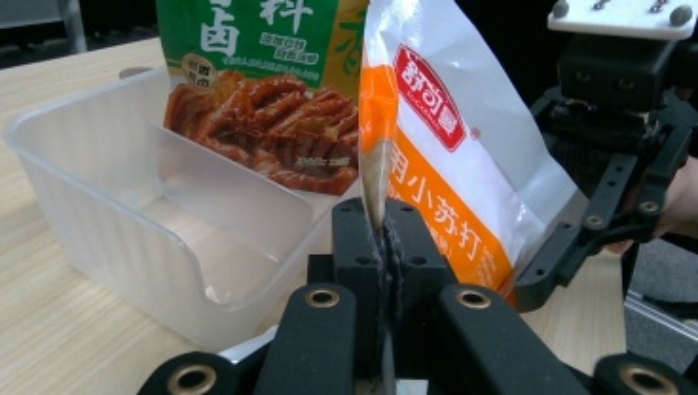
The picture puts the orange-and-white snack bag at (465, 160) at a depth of 16 cm.
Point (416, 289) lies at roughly 8 cm from the camera.
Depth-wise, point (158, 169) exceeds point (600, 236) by 11 cm.
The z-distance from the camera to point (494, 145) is 17 cm.
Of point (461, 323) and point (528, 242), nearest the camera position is point (461, 323).
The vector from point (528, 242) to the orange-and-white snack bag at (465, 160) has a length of 6 cm.
